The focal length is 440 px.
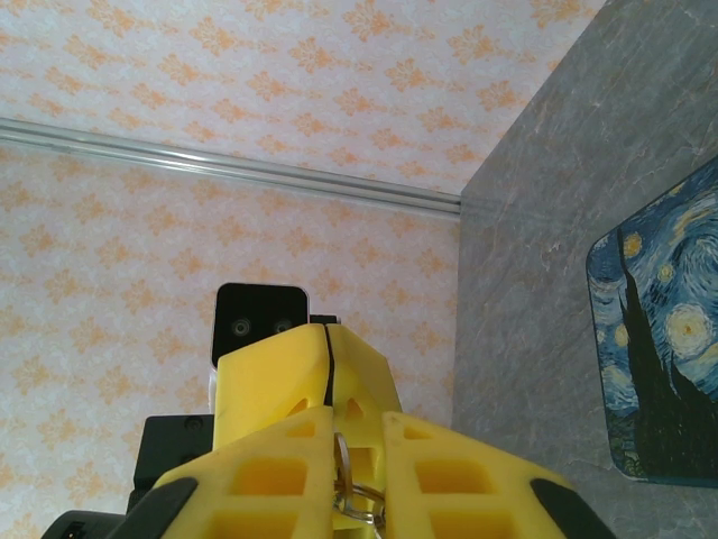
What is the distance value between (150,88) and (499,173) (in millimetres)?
530

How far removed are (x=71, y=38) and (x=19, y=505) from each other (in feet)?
2.129

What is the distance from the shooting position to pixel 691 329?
18.5 centimetres

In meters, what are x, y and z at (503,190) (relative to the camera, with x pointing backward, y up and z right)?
(-0.604, 0.104, 0.193)

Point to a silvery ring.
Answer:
(341, 472)

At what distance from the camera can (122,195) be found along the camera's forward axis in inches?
30.75

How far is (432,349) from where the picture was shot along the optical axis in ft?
2.521

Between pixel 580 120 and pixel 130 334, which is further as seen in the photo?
pixel 130 334

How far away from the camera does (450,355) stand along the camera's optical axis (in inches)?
30.24

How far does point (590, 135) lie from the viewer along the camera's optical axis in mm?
413

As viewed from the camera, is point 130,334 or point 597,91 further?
point 130,334

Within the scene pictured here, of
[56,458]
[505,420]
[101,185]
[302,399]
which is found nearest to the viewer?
[302,399]

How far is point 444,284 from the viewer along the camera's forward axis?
0.810 metres

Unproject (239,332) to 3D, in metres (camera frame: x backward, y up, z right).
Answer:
(-0.192, -0.029, -0.054)

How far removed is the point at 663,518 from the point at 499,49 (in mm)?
475

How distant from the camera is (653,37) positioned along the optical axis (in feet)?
1.134

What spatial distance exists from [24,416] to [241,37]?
0.633 m

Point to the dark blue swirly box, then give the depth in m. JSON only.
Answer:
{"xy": [661, 348], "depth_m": 0.199}

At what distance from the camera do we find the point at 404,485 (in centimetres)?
6.3
